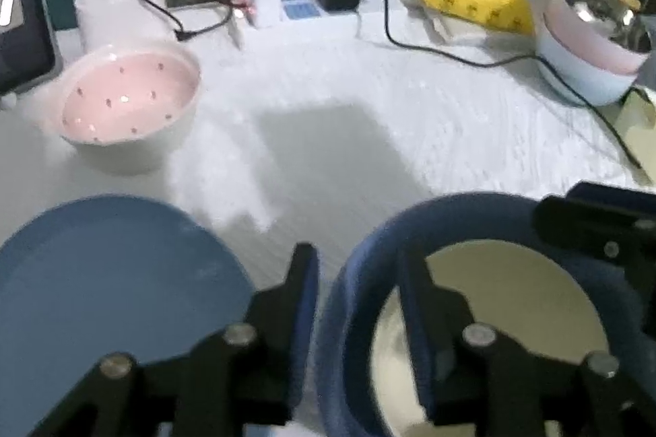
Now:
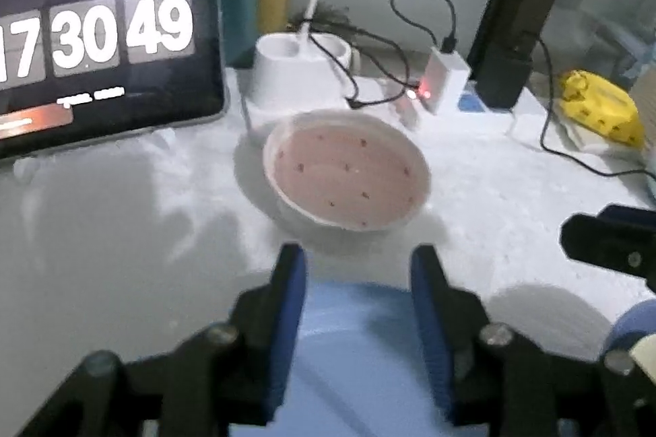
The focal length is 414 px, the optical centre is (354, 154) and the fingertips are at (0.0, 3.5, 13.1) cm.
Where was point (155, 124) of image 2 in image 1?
[2, 92]
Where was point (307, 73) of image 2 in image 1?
[119, 15]
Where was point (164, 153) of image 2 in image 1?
[11, 116]
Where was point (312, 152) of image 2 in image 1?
[117, 86]
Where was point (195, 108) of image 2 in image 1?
[31, 70]
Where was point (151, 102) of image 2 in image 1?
out of view
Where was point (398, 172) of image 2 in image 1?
[188, 87]
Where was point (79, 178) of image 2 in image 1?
out of view
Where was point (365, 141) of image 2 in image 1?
[162, 64]
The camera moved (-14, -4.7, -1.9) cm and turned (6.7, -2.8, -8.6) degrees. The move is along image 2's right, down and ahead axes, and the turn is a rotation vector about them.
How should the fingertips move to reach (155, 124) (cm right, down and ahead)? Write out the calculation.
Match in image 1: (2, 92)
Lens distortion: too large to triangulate
Depth by eye ≈ 32.6 cm
Right of the camera ≈ -17.0 cm
Down from the camera ≈ -2.6 cm
From the fingertips = (right, down, depth) − fingertips = (-17.0, -2.6, 32.6) − (0.0, 3.5, 13.1) = (-17.0, -6.1, 19.5) cm
Between the fingers? no
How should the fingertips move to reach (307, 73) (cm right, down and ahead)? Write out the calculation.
Match in image 1: (119, 15)
Lens distortion: too large to triangulate
Depth by eye ≈ 36.3 cm
Right of the camera = (x − centre x) × depth ÷ focal length = (307 − 354) × 36.3 ÷ 414 = -4.1 cm
Down from the camera = (y − centre y) × depth ÷ focal length = (73 − 154) × 36.3 ÷ 414 = -7.1 cm
From the fingertips = (right, down, depth) − fingertips = (-4.1, -7.1, 36.3) − (0.0, 3.5, 13.1) = (-4.1, -10.6, 23.2) cm
Between the fingers? no
